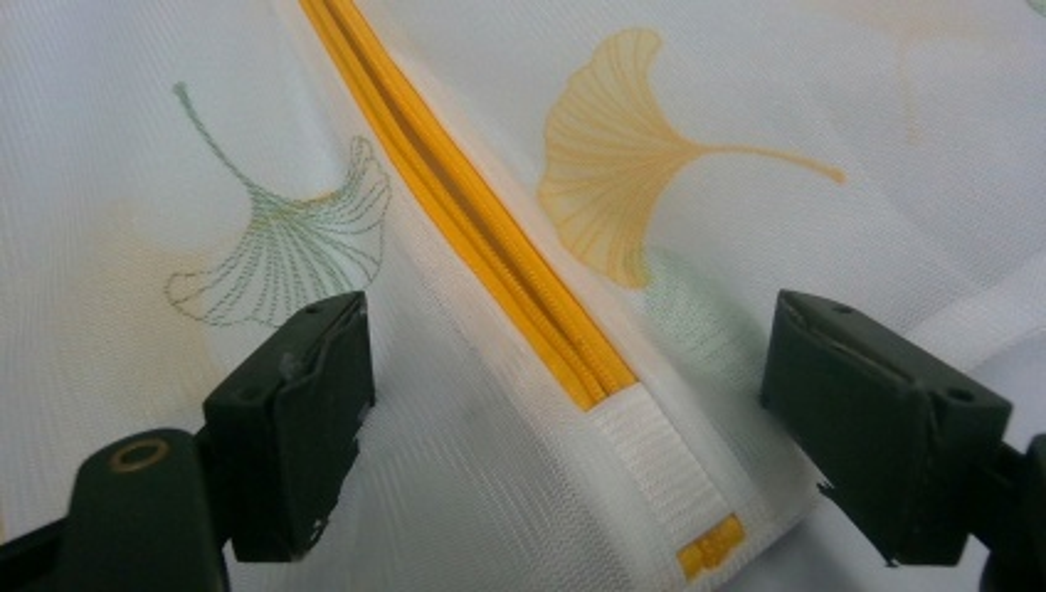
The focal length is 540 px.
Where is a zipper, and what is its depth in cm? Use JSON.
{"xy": [452, 191], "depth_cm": 12.4}
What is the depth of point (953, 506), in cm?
6.1
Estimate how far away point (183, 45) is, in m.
0.143
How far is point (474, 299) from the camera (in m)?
0.110
